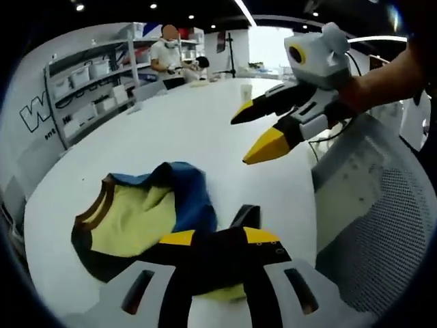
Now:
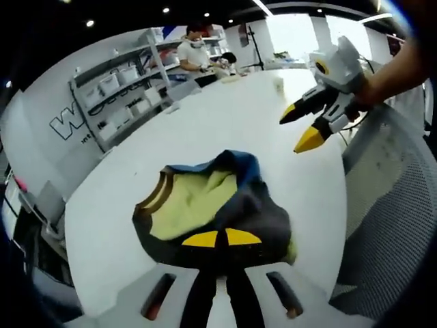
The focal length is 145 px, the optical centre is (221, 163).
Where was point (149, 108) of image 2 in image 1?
[114, 106]
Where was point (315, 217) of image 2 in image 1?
hidden
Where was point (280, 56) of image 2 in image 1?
[255, 66]
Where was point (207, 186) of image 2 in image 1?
[145, 203]
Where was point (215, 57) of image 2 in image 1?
[189, 60]
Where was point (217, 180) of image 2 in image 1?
[156, 196]
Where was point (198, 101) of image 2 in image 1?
[160, 103]
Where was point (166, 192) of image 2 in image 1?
[107, 205]
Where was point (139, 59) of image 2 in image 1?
[115, 53]
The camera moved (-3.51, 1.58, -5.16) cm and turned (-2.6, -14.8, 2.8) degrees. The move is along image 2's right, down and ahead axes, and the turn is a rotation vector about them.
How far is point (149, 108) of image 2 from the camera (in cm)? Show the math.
Same point in image 1: (114, 106)
Lens distortion: too large to triangulate
Depth by eye ≈ 208.9 cm
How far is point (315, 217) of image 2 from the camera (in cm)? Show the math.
Same point in image 1: hidden, so can't triangulate
Depth by eye ≈ 19.1 cm
